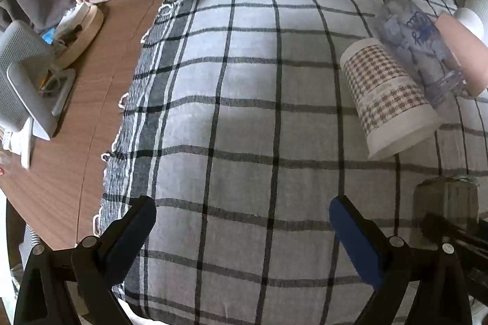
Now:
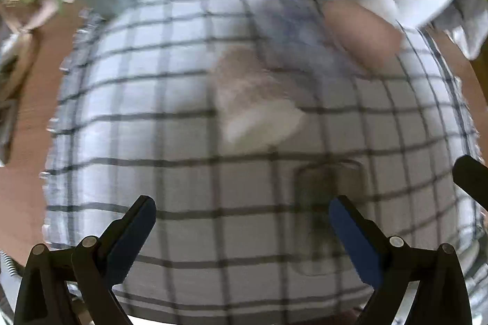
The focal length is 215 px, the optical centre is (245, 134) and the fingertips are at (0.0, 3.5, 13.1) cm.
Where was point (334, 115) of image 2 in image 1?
[444, 131]
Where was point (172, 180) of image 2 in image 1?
[289, 182]
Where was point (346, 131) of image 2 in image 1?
[453, 149]
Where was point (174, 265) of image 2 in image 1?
[277, 284]
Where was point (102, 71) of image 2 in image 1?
[196, 48]
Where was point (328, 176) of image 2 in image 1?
[446, 194]
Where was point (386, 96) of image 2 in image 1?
[479, 118]
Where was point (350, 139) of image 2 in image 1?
[456, 157]
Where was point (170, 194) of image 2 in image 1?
[284, 199]
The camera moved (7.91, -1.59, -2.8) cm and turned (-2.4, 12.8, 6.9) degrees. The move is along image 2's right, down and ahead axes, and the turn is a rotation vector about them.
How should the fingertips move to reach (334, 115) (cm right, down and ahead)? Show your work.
In image 1: (444, 131)
Lens distortion: too large to triangulate
Estimated depth ~ 24.3 cm
Right of the camera ~ 10.6 cm
Down from the camera ~ -2.3 cm
From the fingertips = (right, down, depth) - fingertips = (10.6, -2.3, 24.3) - (0.0, 3.5, 13.1) = (10.6, -5.8, 11.2) cm
Would the fingertips close on that exact spot? no
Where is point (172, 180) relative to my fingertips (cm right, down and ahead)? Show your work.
In image 1: (289, 182)
Lens distortion: too large to triangulate
Estimated depth ~ 21.7 cm
Right of the camera ~ -7.9 cm
Down from the camera ~ 4.9 cm
From the fingertips = (right, down, depth) - fingertips = (-7.9, 4.9, 21.7) - (0.0, 3.5, 13.1) = (-7.9, 1.4, 8.6) cm
Would the fingertips close on that exact spot? no
